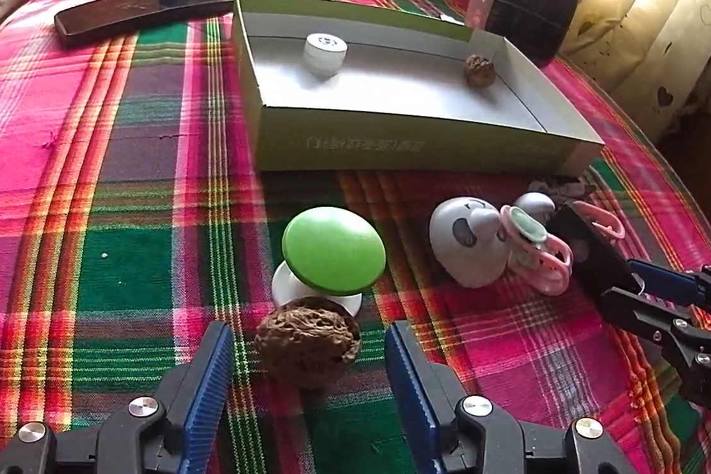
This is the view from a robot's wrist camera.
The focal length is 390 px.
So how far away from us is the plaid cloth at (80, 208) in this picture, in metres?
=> 0.147
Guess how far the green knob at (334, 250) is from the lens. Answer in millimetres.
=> 121
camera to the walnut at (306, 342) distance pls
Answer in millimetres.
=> 104
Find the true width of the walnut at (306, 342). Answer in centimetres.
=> 2.9
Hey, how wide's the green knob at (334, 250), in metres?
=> 0.033
